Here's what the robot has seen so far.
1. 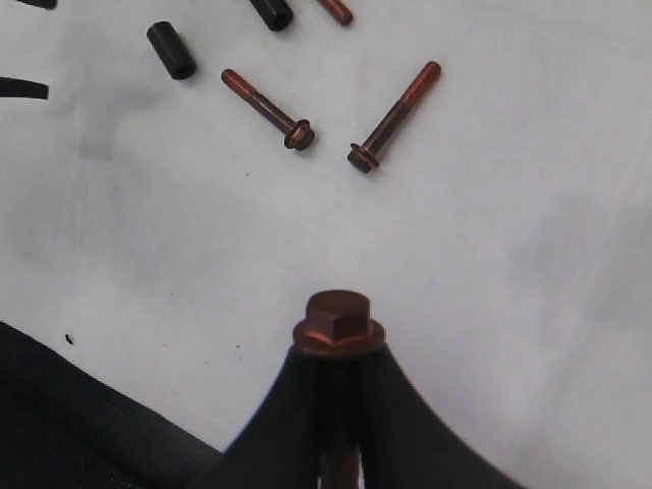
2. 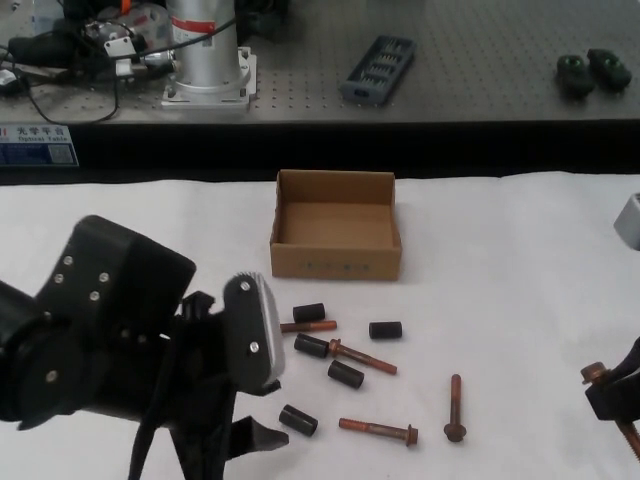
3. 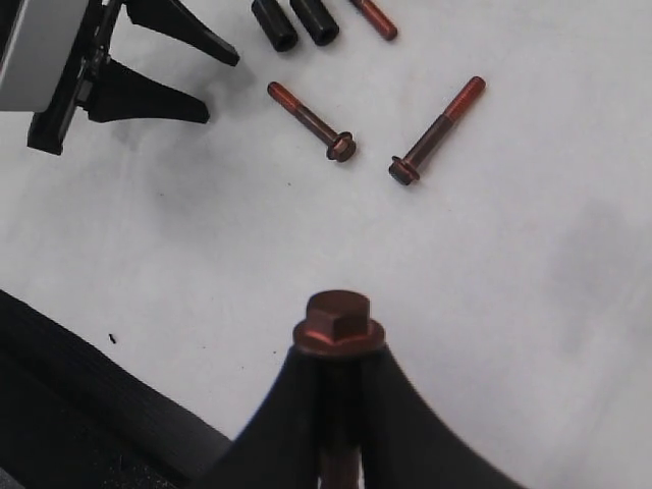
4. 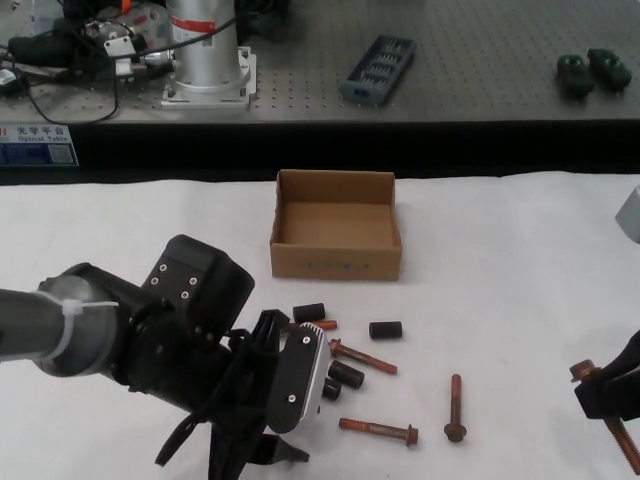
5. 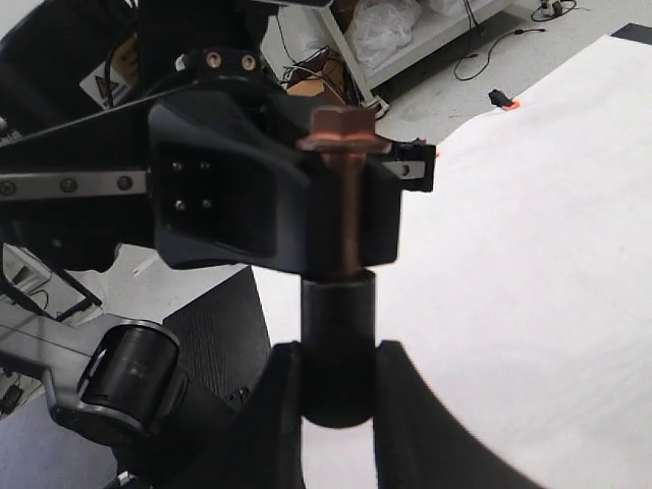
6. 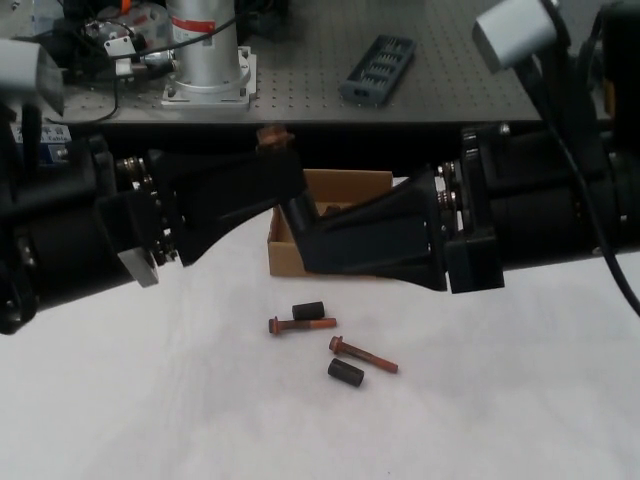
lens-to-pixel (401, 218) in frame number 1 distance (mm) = 292
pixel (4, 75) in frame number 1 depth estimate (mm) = 366
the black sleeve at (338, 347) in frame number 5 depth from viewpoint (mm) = 107
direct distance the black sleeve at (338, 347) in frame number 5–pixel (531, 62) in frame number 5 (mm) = 2164
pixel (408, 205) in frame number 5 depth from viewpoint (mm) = 642
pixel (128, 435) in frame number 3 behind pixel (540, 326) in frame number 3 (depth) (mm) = 63
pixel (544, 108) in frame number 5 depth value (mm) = 642
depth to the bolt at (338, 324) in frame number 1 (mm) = 102
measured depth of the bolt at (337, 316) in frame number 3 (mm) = 101
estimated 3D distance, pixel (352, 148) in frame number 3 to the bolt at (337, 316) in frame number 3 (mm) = 214
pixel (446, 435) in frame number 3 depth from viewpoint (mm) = 78
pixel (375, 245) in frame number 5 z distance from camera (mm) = 109
